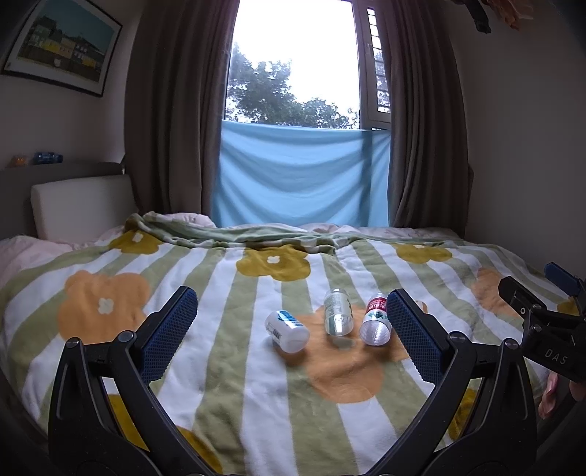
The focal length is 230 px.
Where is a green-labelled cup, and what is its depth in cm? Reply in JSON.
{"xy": [337, 317], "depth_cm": 43.6}
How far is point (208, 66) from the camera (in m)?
1.13
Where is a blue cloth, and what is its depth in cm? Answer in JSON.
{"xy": [300, 183], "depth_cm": 132.9}
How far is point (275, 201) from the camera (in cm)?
132.9
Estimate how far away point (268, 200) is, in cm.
132.6
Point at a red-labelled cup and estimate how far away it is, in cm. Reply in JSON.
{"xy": [375, 324], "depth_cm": 39.2}
